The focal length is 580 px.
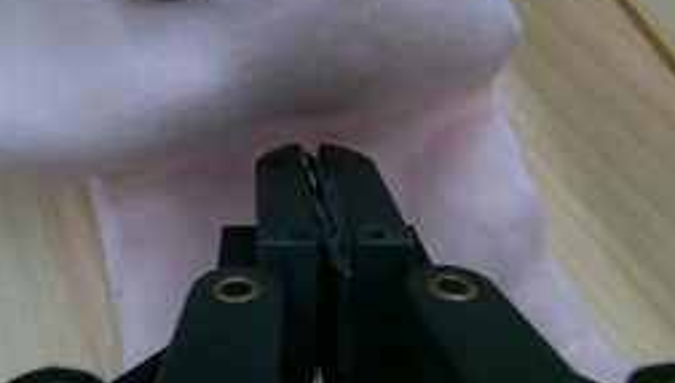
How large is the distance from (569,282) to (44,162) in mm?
99

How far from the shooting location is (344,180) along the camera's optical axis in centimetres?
8.1

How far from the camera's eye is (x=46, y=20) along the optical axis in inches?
2.93

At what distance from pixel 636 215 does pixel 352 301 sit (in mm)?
94

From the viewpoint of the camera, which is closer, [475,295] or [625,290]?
[475,295]

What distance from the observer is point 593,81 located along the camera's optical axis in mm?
151

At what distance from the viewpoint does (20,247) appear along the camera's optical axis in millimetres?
115

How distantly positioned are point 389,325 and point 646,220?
3.62 inches

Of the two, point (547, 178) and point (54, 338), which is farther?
point (547, 178)

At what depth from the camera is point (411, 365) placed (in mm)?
66

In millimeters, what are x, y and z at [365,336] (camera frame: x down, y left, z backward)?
(16, -3, -67)

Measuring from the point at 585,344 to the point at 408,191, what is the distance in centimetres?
3.9

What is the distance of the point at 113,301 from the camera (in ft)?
0.369

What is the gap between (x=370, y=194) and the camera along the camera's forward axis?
78 mm

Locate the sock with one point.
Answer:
(338,44)

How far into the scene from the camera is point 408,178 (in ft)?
0.340

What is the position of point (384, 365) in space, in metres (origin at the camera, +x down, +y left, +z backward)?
(0.020, -0.005, -0.068)

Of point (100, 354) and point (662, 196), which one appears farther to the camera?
point (662, 196)
